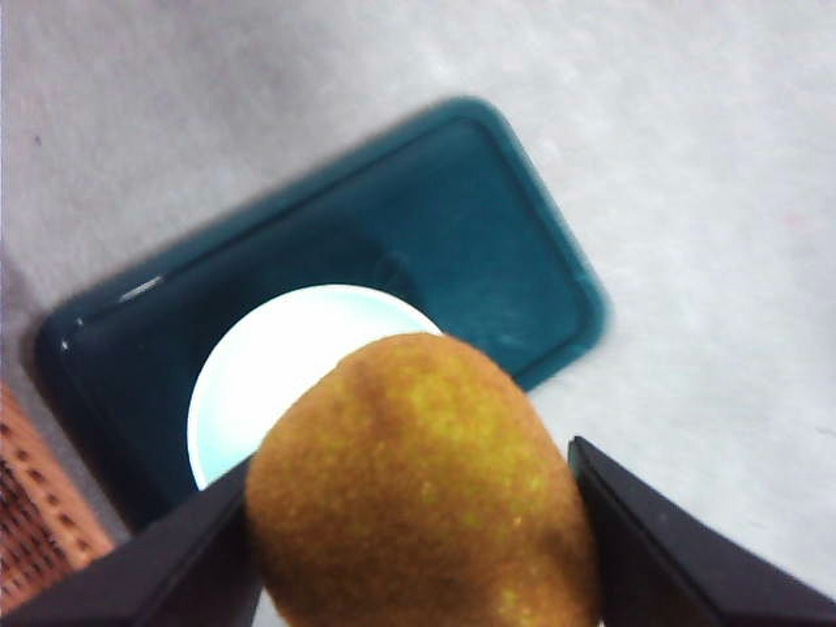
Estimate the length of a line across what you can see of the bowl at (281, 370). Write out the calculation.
Actual size ≈ 10.4 cm
Edge pixels: (187, 426), (389, 294)
Apparent size = √((389 − 187)² + (426 − 294)²) = 241 px
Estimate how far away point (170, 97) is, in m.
0.310
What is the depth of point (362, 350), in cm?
10.1
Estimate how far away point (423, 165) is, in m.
0.328
